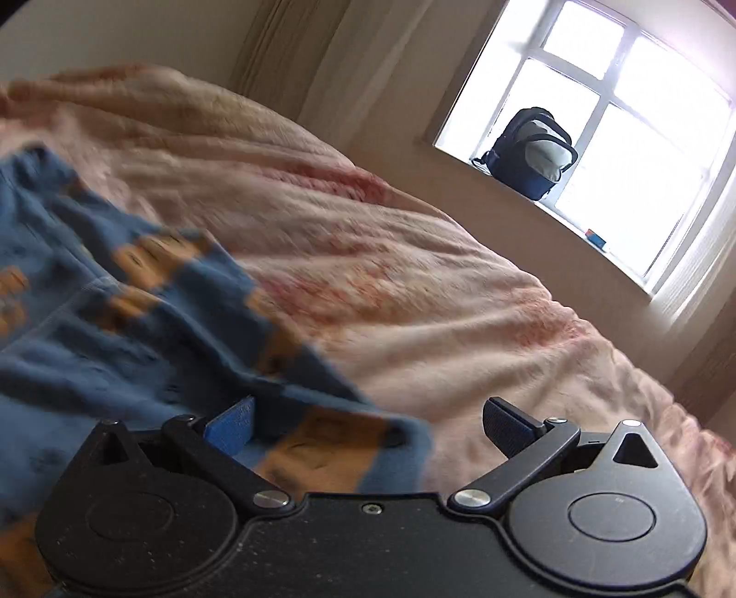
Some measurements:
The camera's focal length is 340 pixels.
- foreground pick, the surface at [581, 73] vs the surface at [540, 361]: The surface at [540, 361].
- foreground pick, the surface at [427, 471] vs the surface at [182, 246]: The surface at [427, 471].
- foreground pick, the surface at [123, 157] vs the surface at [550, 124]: The surface at [123, 157].
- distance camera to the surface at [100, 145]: 274mm.
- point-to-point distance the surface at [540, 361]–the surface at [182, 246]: 268mm.
